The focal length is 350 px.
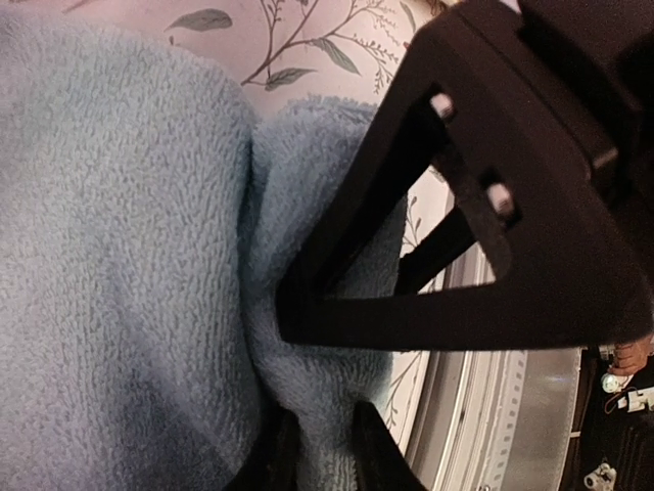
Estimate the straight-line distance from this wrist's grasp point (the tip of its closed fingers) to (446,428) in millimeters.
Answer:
121

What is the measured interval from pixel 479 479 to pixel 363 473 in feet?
0.68

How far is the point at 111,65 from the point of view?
67mm

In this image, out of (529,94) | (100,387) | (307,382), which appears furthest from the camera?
(307,382)

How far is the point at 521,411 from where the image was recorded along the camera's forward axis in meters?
0.25

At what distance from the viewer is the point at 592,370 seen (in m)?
0.69

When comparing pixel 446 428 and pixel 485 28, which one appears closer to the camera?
pixel 485 28

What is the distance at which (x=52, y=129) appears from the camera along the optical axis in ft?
0.20

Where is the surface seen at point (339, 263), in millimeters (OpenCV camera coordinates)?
(4, 5, 81)

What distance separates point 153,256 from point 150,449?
0.05 metres

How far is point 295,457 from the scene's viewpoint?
6.7cm

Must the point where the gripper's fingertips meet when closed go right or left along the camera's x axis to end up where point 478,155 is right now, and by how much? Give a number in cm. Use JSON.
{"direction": "right", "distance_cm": 2.3}

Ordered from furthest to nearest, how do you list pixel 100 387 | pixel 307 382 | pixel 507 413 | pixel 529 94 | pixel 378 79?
pixel 507 413 > pixel 378 79 > pixel 307 382 > pixel 100 387 > pixel 529 94

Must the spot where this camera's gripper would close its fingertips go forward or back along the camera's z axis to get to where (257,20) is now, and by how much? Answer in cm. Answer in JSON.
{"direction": "forward", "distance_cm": 2.6}

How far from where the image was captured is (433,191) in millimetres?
185

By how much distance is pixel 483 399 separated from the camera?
0.20m

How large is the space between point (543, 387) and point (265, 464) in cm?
36.7

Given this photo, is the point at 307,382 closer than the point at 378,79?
Yes

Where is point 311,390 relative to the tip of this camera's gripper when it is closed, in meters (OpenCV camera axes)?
(-0.004, -0.014, -0.011)

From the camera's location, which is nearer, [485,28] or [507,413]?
[485,28]

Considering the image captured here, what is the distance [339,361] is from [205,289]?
3.8cm

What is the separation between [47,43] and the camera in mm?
60

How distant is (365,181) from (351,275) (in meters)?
0.03

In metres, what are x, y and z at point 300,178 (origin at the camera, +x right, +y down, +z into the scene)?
(-0.005, -0.015, 0.081)

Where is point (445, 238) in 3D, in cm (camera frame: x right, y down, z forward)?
(3.9, -0.1, 10.9)

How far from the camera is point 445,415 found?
178 millimetres
